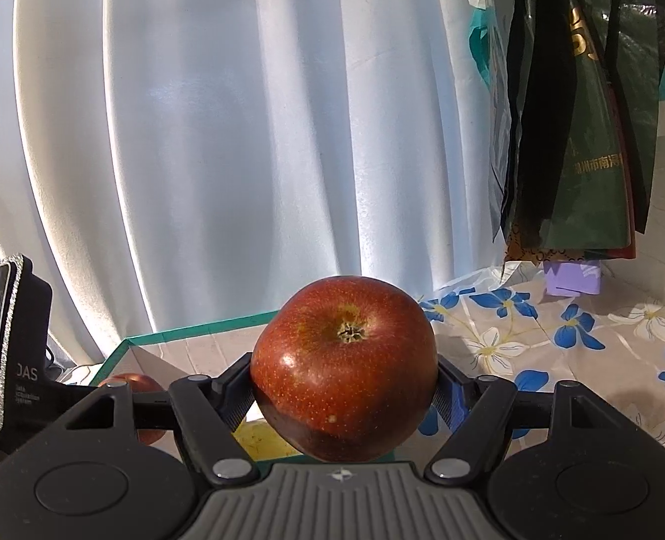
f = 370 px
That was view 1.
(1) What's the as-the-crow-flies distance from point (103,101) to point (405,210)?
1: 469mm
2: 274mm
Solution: 1
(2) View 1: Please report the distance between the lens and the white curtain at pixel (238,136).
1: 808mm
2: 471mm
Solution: 2
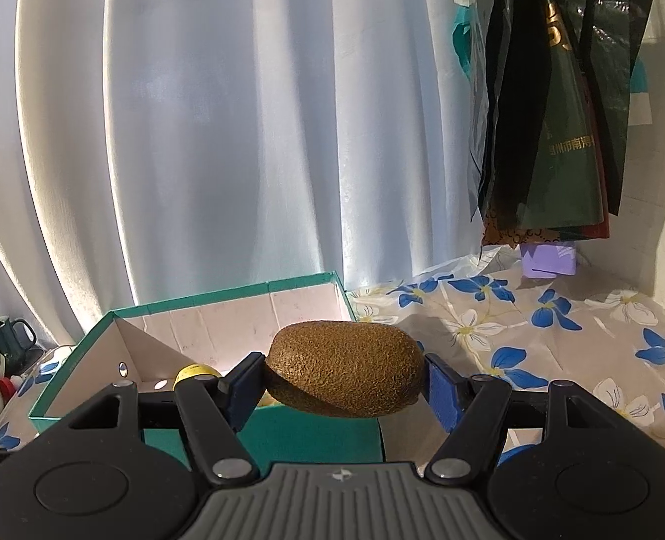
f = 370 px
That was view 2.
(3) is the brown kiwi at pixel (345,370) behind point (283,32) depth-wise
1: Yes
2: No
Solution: 2
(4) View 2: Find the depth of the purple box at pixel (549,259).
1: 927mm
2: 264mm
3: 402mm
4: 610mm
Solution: 3
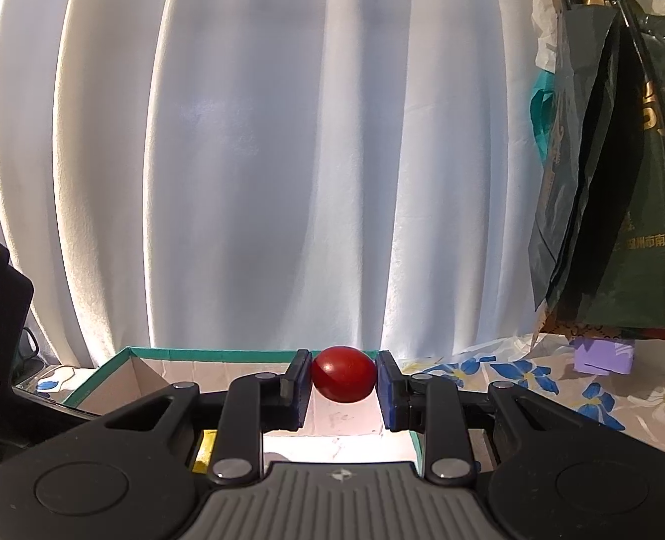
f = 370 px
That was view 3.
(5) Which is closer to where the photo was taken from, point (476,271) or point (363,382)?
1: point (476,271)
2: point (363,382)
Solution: 2
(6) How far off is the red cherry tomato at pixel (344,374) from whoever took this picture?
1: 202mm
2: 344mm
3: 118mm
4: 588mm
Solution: 3
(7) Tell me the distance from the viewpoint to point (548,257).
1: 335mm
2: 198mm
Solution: 1
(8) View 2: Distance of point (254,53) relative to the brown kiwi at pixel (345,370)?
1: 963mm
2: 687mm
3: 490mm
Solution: 3
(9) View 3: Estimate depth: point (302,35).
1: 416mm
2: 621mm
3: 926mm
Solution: 1
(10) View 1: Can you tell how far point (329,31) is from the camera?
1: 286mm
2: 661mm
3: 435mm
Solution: 3
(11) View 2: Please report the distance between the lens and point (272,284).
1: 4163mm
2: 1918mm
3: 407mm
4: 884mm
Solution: 3
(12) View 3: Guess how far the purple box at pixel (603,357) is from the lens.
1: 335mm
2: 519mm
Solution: 1
